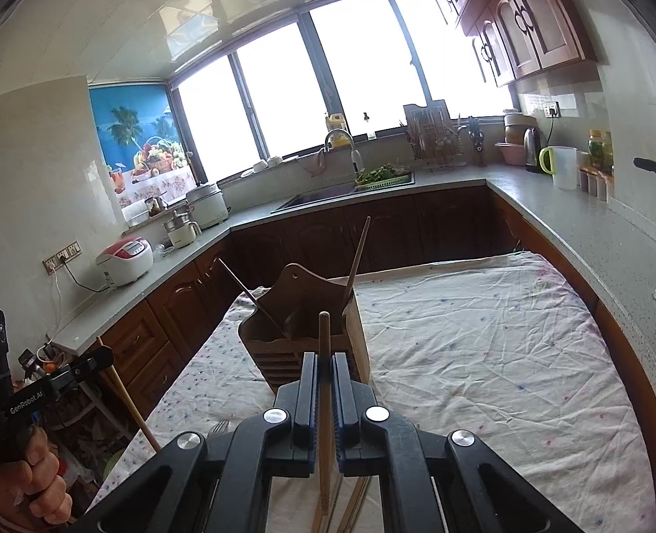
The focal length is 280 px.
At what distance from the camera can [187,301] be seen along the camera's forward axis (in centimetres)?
124.2

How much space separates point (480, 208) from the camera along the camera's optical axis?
1.158 m

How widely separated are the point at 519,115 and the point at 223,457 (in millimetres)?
1741

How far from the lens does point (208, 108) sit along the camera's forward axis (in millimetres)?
2013

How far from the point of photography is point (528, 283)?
452 mm

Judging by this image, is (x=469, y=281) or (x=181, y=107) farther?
(x=181, y=107)

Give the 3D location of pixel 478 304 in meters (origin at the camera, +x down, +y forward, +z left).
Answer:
(0.065, 0.456, -0.274)

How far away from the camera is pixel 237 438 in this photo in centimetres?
6.2

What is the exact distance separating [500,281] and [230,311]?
0.650 meters

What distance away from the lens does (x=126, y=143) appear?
1529 mm

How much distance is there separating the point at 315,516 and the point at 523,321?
16.29 inches

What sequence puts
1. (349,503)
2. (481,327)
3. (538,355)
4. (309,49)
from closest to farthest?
(349,503)
(538,355)
(481,327)
(309,49)

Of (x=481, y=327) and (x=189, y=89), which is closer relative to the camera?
(x=481, y=327)

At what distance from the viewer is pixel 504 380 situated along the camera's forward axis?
298 mm

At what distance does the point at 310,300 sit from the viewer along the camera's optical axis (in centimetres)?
36.9

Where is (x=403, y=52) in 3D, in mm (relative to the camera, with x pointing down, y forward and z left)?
(-1495, 1481, -525)

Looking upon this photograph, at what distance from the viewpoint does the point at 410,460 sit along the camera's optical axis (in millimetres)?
55

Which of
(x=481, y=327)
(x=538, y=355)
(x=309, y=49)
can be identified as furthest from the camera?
(x=309, y=49)

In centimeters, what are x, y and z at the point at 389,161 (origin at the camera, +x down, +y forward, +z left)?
(-67.0, 167.4, -39.4)

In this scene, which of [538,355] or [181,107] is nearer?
[538,355]

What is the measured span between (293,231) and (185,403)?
1165 millimetres

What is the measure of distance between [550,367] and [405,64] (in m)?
1.990

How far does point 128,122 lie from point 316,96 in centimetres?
145.3
